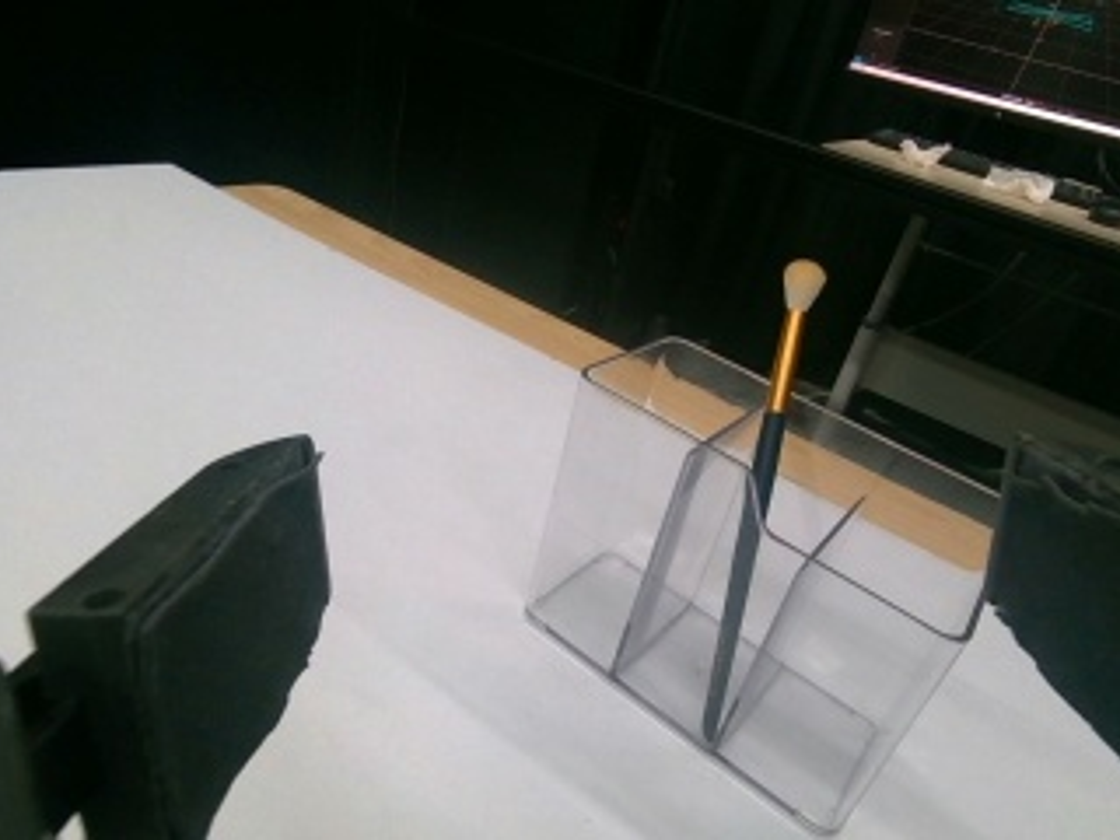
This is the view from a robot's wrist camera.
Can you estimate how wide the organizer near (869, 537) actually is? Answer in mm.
126 millimetres
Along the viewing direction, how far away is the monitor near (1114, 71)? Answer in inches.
The depth is 51.9 inches.
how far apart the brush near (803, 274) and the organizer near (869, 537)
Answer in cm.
9.1 centimetres
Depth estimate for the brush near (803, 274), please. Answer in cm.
25.2 centimetres.
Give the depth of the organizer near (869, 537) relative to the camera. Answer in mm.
Close to 255 millimetres.
